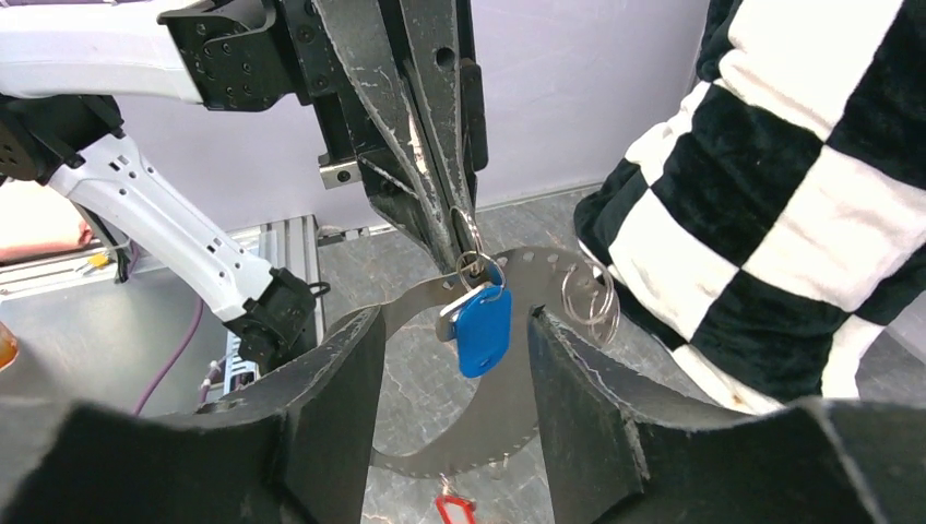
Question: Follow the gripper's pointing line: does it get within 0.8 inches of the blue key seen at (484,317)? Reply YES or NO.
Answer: YES.

